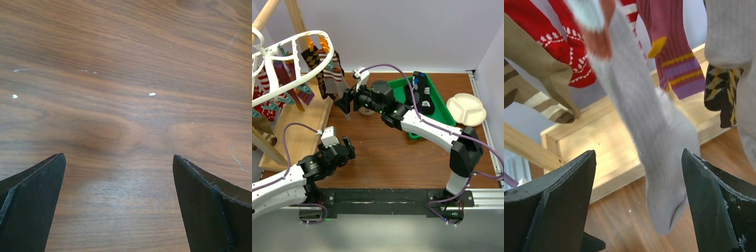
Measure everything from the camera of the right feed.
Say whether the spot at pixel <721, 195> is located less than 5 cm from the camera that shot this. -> no
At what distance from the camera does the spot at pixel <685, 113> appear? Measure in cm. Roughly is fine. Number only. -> 51
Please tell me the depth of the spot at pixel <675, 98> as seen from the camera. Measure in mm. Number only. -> 538
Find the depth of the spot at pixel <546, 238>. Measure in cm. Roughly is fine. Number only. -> 7
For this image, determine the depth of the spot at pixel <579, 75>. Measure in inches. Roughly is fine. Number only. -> 19
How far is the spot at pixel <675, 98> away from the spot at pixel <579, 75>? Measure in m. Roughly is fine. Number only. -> 0.25
